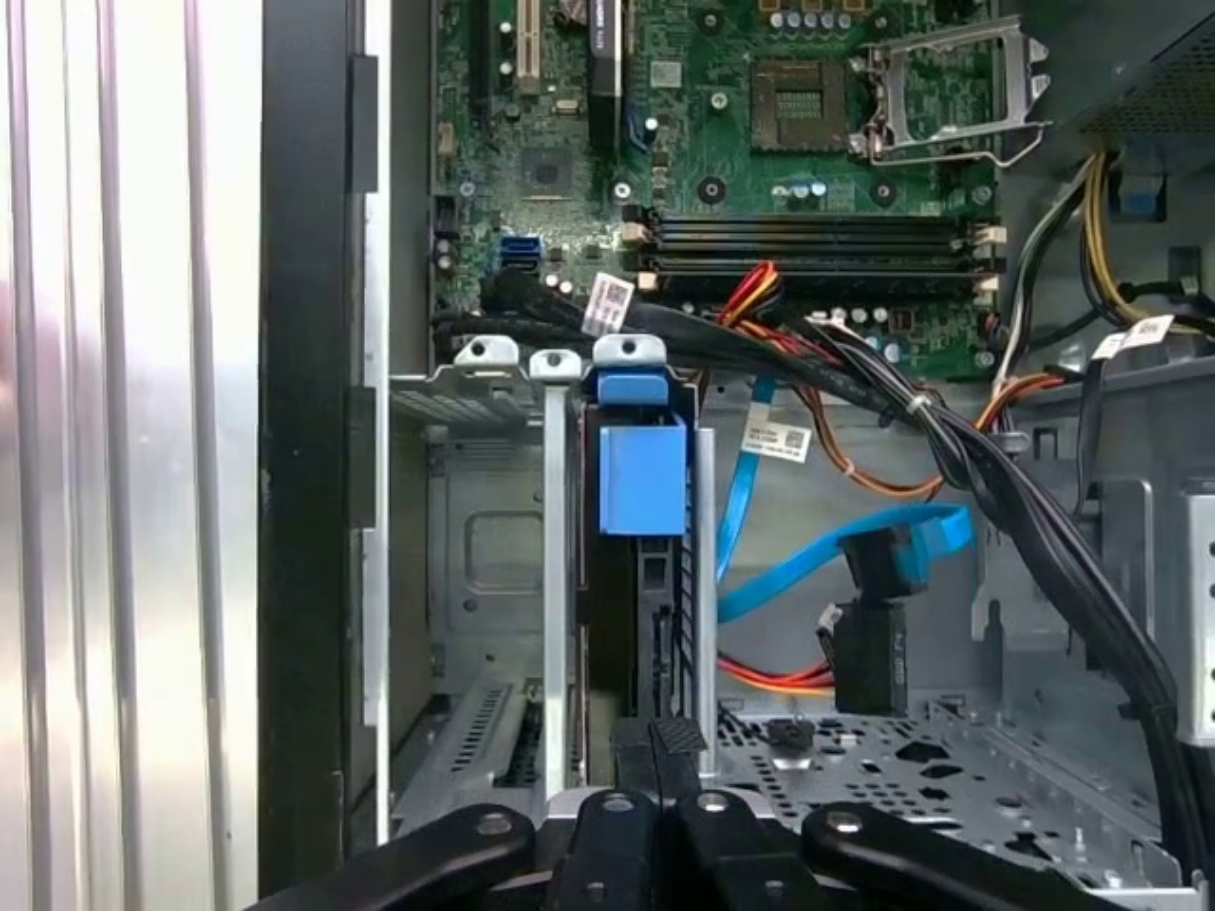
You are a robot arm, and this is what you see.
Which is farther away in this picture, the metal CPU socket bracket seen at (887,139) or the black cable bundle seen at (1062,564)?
The metal CPU socket bracket
